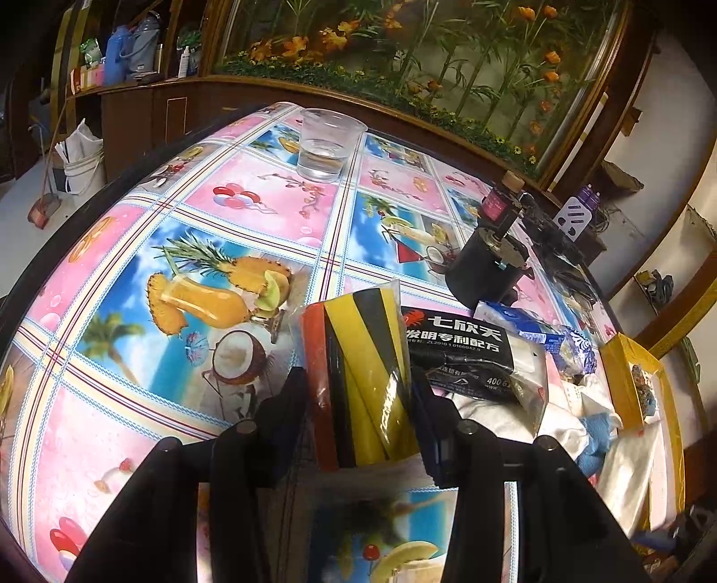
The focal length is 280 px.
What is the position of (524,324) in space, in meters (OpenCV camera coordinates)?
(0.131, 0.018, 0.186)

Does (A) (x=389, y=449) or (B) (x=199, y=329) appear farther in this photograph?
(B) (x=199, y=329)

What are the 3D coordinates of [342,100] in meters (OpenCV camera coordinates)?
(-0.061, -0.859, 0.946)

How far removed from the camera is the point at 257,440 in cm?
7.2

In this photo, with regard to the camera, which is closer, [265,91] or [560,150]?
[265,91]

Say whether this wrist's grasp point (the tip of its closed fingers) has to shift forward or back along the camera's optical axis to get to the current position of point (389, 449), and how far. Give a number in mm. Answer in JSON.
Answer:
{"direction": "back", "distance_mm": 31}

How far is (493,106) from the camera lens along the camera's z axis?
3.230 ft

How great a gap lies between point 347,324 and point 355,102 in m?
1.19

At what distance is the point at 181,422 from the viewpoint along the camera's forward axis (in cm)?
10.6

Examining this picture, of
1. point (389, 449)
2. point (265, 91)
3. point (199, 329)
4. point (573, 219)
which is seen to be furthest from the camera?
point (265, 91)

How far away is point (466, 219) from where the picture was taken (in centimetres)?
36.6

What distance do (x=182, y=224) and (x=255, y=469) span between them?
19.0 centimetres

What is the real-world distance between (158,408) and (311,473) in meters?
0.08

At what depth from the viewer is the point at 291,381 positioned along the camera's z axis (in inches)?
4.20

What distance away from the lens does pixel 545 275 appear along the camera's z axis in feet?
1.18

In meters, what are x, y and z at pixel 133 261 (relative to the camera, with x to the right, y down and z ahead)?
(-0.153, -0.028, 0.141)

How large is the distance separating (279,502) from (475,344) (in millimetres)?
130

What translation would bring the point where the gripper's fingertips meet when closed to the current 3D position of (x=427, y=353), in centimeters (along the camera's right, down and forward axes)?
(3.8, -0.7, 1.2)

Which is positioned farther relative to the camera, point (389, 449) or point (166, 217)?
point (166, 217)

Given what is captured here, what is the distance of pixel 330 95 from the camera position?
3.058 feet

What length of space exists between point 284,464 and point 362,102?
1269mm

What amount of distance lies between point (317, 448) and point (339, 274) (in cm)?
13.4

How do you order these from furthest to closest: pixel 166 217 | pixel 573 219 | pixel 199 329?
pixel 573 219 → pixel 166 217 → pixel 199 329

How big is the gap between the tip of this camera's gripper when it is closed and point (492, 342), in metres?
0.08

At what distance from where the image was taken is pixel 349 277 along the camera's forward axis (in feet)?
0.69

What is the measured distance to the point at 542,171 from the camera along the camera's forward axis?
114.1 centimetres

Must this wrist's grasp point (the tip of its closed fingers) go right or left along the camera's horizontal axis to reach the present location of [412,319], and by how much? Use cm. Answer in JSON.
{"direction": "right", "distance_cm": 3.4}
